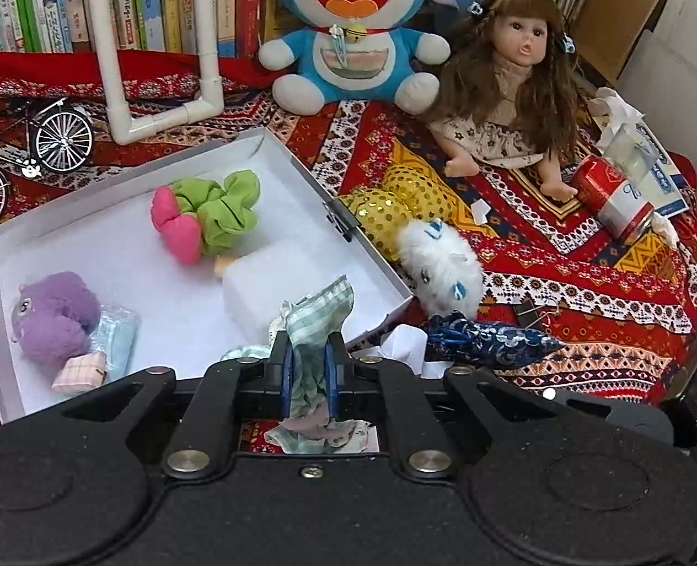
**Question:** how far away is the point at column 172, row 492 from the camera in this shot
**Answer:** roughly 0.052 meters

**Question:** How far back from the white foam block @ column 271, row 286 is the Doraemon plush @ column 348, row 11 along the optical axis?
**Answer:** roughly 0.106 meters

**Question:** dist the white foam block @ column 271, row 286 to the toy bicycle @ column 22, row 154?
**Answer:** roughly 0.323 meters

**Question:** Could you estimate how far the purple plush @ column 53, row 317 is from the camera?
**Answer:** roughly 0.230 meters

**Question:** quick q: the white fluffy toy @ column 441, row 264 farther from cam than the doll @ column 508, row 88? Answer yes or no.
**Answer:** no

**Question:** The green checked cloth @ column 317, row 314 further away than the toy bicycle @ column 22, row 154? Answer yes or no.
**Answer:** no

